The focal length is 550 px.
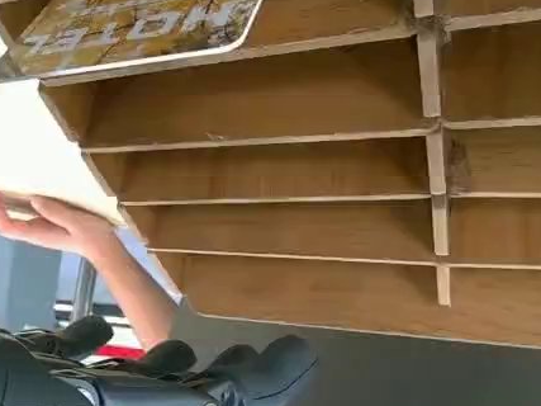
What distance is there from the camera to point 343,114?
0.143 m

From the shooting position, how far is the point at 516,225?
0.168m

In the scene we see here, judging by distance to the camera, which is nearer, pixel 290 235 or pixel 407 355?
pixel 290 235

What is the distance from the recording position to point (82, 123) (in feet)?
0.542

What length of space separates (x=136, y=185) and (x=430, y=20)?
10.5 cm

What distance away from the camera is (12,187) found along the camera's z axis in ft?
1.757

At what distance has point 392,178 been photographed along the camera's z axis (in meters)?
0.159

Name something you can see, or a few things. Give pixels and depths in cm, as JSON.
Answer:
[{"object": "box", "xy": [426, 166], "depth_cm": 15.7}, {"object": "yellow-brown card", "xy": [147, 5], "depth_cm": 10.4}]

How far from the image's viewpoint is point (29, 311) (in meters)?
1.377

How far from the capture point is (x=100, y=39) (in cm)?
9.8

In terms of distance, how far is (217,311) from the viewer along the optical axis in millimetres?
211

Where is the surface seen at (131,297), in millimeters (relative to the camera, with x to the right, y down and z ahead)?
(-174, 118, 661)

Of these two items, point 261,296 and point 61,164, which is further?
point 61,164

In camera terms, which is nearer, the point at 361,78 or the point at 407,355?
the point at 361,78

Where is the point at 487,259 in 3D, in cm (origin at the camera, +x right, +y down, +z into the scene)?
(6.0, 1.6, 16.7)

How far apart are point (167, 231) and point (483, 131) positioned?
0.106 meters

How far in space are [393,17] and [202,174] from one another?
0.079 m

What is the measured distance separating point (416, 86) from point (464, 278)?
3.08 inches
